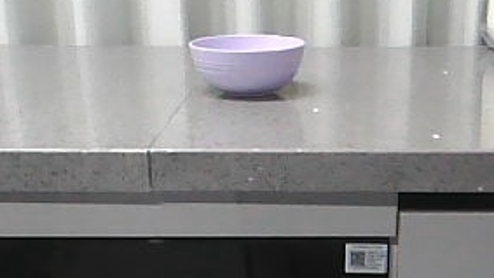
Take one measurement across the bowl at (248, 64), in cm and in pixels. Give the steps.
True span ~ 11.4 cm
Edge pixels: (196, 64), (299, 64)
Span in the image = 299 - 196 = 103 px
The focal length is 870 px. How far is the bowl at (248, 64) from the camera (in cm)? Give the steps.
Depth = focal length * true span / span in the image = 870 * 11.4 / 103 = 96.3 cm
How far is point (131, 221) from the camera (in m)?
0.804
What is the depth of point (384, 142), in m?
0.796
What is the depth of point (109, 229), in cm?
80.7
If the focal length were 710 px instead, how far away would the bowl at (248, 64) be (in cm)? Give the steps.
Depth = focal length * true span / span in the image = 710 * 11.4 / 103 = 78.6 cm
